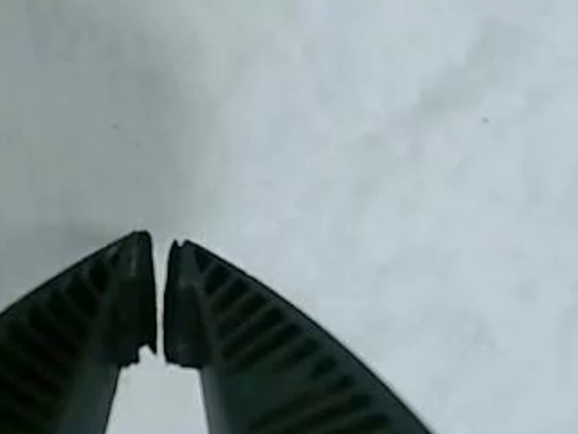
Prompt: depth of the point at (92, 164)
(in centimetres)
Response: ~12.1 centimetres

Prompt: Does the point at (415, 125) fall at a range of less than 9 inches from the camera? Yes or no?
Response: yes

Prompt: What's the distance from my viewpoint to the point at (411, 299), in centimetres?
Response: ~13.7 centimetres

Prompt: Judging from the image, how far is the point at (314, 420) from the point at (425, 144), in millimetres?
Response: ~57 millimetres

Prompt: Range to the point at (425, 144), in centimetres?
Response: ~13.3 centimetres

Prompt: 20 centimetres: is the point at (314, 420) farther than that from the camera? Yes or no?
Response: no

